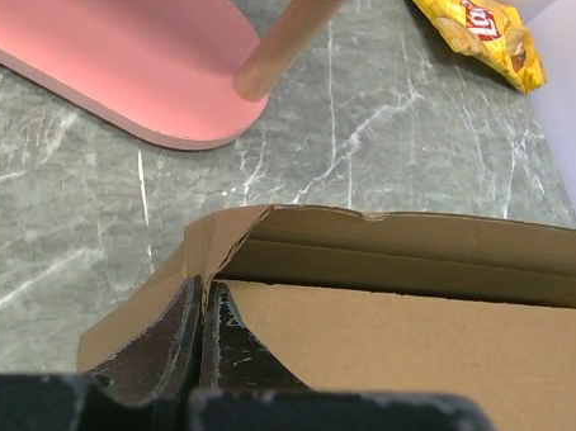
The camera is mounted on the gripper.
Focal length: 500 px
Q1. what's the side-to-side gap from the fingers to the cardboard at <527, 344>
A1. 0.138 meters right.

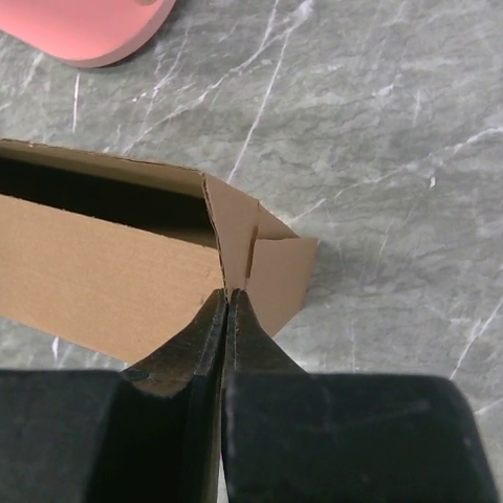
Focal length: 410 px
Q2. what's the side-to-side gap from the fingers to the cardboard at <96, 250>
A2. 0.060 meters left.

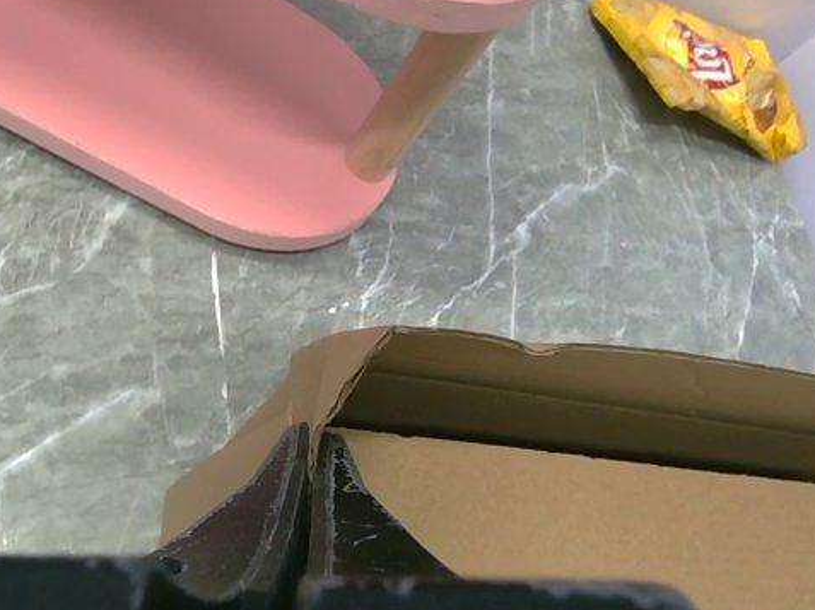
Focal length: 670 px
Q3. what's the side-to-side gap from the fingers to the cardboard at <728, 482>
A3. 0.126 meters right.

